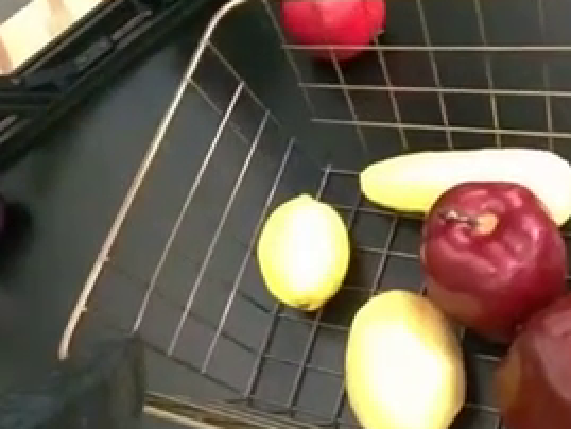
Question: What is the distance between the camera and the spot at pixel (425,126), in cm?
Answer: 44.4 centimetres

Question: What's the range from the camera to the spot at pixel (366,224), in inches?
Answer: 16.8 inches

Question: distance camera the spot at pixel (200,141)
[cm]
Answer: 52.5 centimetres

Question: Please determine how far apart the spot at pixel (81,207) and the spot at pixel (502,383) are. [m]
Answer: 0.364 metres

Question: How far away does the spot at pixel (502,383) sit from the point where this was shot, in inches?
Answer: 11.4 inches

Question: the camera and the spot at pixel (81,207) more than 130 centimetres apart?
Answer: No

